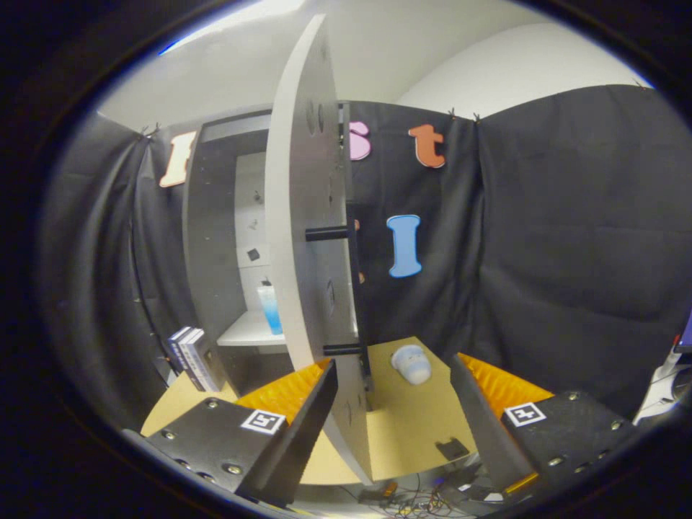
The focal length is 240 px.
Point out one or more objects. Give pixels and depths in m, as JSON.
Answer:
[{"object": "worktop", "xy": [407, 426], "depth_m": 0.485}, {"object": "blue bottle", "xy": [269, 309], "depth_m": 0.544}]

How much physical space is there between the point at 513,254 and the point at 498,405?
31.95 inches

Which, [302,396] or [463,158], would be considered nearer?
[302,396]

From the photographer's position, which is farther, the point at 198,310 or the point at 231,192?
the point at 231,192

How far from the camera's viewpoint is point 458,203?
33.39 inches

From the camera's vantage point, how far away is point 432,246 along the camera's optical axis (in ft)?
2.939

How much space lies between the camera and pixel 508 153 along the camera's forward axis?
0.630m

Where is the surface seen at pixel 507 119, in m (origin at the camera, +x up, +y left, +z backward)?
(0.637, -0.568, -0.583)

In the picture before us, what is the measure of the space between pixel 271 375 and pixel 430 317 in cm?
70.0

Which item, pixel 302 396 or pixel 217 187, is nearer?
pixel 302 396

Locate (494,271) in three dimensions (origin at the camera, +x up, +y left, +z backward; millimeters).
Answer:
(-48, -562, -771)

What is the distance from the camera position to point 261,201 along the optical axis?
2.401ft

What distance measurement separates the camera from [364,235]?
0.862 m

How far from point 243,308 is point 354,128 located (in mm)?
837

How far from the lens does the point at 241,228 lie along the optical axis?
73.6cm

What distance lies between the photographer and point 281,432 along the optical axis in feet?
0.212

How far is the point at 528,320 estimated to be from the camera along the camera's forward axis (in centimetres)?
61.5

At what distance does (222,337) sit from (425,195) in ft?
2.899
